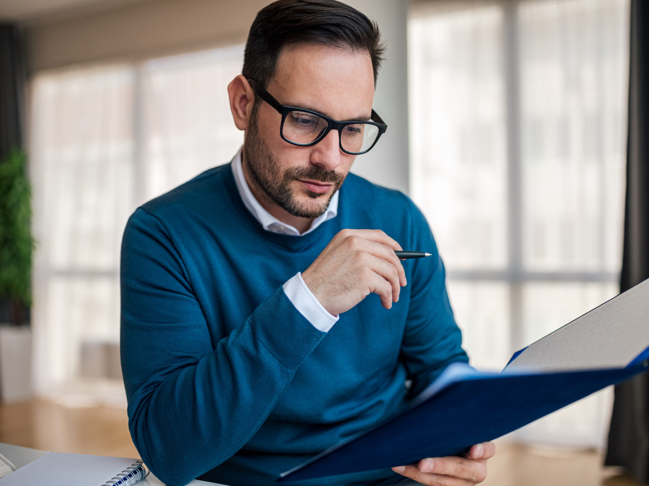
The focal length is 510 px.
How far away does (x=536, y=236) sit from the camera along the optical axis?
9.73 feet

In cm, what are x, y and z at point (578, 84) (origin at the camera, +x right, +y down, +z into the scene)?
(142, -89, 282)

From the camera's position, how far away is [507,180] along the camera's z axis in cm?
303

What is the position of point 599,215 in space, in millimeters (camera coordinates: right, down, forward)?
(1522, -151, 2805)

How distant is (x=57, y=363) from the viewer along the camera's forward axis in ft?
13.6

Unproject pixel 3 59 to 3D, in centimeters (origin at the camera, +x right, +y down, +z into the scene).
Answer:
(-266, -152, 420)

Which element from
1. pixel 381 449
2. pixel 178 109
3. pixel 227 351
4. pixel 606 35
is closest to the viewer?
pixel 381 449

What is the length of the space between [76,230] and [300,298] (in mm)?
3860

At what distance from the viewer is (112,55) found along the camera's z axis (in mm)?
4041

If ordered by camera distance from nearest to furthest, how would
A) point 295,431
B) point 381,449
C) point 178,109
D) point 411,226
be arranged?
point 381,449 → point 295,431 → point 411,226 → point 178,109

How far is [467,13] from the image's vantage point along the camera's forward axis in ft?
10.0

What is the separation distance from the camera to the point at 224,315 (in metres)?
1.01

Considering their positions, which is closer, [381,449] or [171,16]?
[381,449]

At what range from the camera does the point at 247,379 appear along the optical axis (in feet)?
2.51

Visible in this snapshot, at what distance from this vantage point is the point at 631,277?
255 cm

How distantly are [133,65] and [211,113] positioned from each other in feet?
2.80

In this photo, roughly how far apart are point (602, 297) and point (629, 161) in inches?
29.9

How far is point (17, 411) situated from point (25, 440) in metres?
0.74

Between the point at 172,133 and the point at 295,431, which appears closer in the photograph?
the point at 295,431

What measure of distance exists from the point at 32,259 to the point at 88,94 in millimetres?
1394

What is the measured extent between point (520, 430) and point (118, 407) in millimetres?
2847

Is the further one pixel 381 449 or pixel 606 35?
pixel 606 35

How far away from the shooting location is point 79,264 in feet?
13.4
